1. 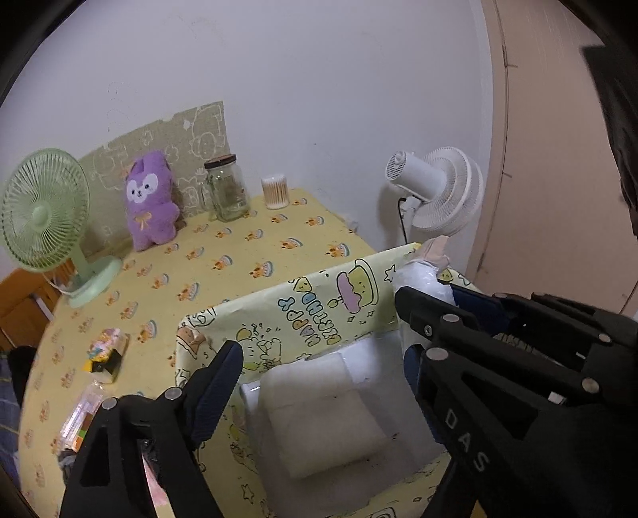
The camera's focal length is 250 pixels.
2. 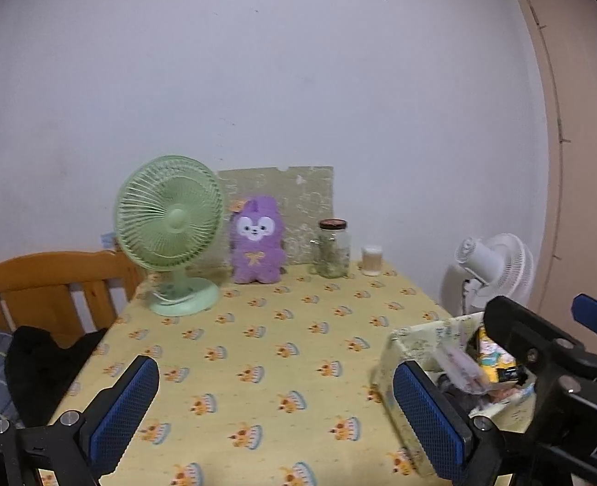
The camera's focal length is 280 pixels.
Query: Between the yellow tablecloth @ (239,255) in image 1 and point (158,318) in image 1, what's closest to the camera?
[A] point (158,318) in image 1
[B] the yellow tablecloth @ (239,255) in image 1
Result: [A] point (158,318) in image 1
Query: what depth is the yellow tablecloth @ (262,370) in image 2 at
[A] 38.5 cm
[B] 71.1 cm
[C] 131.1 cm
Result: [A] 38.5 cm
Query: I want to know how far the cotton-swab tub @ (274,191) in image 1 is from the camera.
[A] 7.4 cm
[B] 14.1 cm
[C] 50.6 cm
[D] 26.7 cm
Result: [C] 50.6 cm
